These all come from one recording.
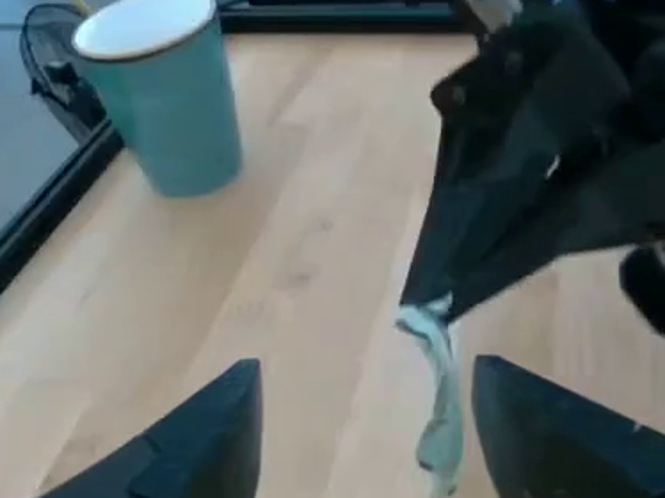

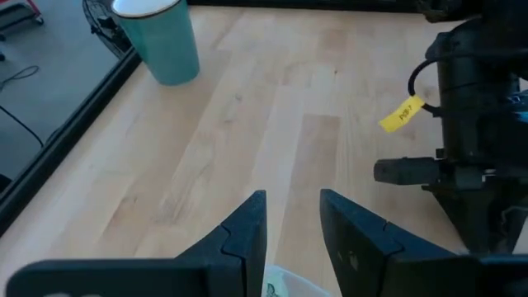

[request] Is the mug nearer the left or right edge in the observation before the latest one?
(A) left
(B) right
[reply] (A)
